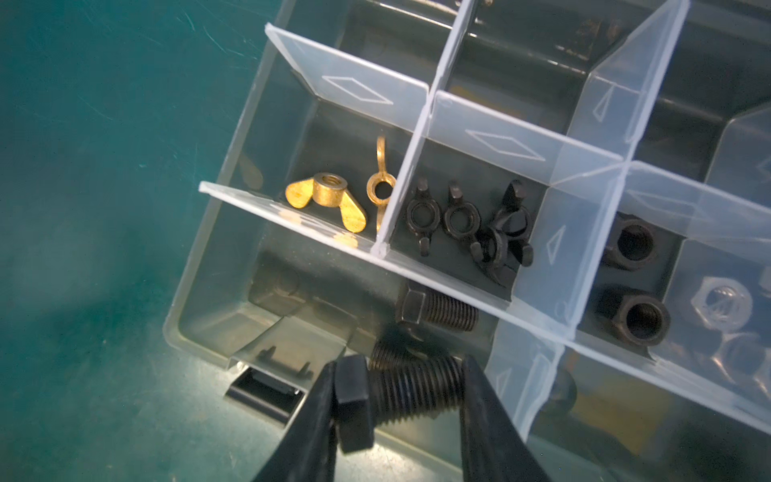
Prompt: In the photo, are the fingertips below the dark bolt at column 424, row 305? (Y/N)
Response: Y

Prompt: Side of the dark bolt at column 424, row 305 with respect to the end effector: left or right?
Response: Right

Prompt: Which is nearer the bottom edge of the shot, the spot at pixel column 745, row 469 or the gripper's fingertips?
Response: The spot at pixel column 745, row 469

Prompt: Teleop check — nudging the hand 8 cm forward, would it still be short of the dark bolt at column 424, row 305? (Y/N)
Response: N

